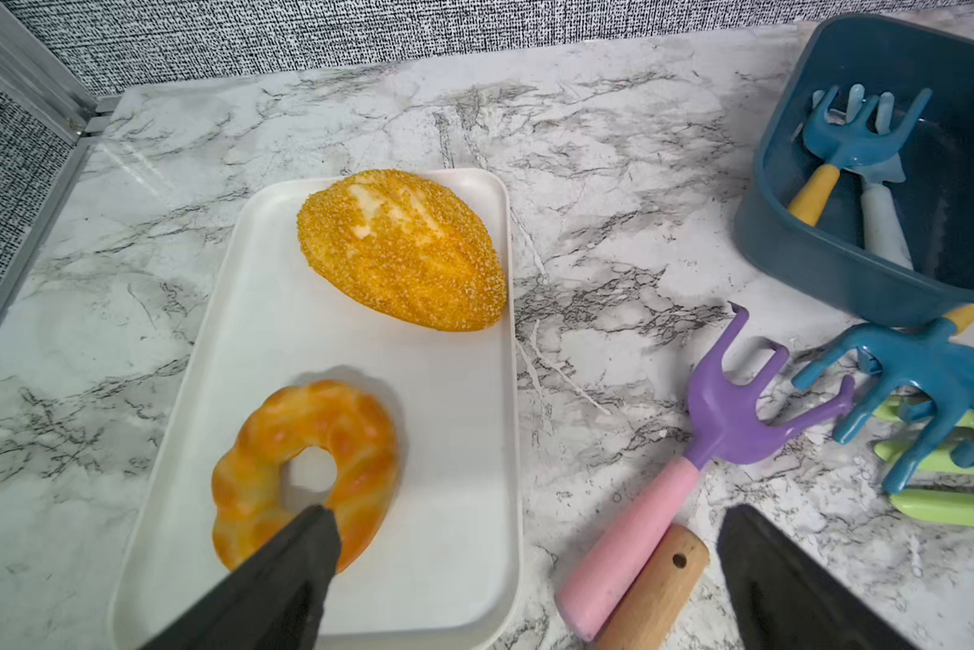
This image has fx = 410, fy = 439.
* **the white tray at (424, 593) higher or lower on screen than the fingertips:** lower
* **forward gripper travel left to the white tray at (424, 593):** 2.5 inches
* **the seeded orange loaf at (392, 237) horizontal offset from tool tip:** 3.2 inches left
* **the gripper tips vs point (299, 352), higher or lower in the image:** lower
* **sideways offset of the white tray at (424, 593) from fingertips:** 2.0 inches left
